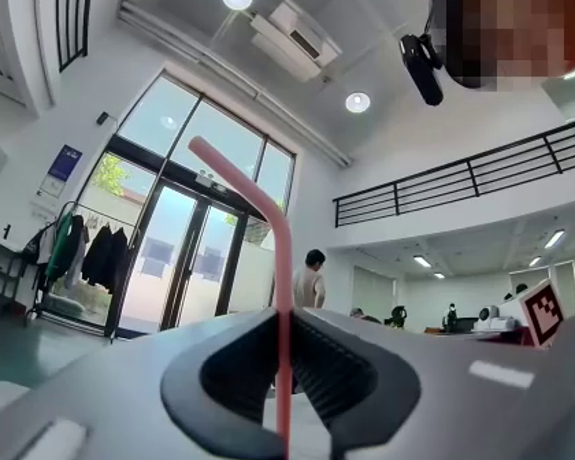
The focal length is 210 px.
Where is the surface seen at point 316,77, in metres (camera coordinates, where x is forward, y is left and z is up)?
(4.128, -0.726, 3.633)

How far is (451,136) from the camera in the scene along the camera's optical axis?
132.33 inches

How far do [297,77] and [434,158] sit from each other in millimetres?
3320

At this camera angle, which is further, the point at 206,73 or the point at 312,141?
the point at 312,141

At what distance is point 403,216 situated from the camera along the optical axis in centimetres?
377.4

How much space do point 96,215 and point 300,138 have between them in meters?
4.459

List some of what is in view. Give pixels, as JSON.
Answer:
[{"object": "straw", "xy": [279, 301]}]

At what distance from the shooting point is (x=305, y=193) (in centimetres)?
467.9

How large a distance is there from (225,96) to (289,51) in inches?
60.98

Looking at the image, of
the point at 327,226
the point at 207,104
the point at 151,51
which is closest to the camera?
the point at 151,51

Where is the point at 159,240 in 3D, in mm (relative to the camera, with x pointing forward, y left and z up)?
(2801, 1909, -186)

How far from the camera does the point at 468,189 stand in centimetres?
299.0

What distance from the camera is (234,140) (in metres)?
3.954

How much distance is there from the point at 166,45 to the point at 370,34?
4.192 meters

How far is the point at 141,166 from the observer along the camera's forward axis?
2.675m

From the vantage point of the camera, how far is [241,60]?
3.651 meters

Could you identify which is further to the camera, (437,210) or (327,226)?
(327,226)

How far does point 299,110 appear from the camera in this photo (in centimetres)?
468.9
